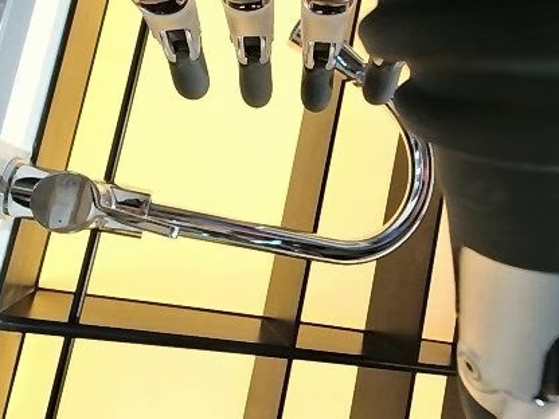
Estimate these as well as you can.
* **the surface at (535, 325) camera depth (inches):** 3.0
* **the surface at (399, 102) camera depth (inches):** 2.8
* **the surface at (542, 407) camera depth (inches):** 3.3
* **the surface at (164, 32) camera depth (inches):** 5.3
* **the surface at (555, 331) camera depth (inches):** 3.0
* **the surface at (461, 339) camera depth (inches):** 3.6
